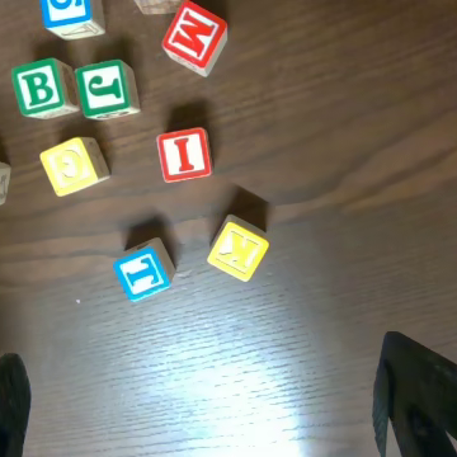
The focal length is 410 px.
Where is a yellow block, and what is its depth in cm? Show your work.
Location: (240, 246)
Endpoints: (227, 273), (251, 225)
Apparent span = √((251 - 227)² + (273 - 225)²) = 54 px
Physical span ≈ 3.4 cm
Depth = focal length × physical span / apparent span = 410 × 3.4 / 54 = 25.8 cm
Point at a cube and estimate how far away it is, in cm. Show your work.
Location: (196, 39)
Endpoints: (172, 24), (219, 51)
Apparent span = √((219 - 172)² + (51 - 24)²) = 54 px
Physical span ≈ 3.2 cm
Depth = focal length × physical span / apparent span = 410 × 3.2 / 54 = 24.3 cm
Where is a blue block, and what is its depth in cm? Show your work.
Location: (141, 274)
Endpoints: (132, 254), (152, 294)
Apparent span = √((152 - 132)² + (294 - 254)²) = 45 px
Physical span ≈ 3.0 cm
Depth = focal length × physical span / apparent span = 410 × 3.0 / 45 = 27.3 cm
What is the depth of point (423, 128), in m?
0.269
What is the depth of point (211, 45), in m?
0.243
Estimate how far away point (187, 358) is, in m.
0.315
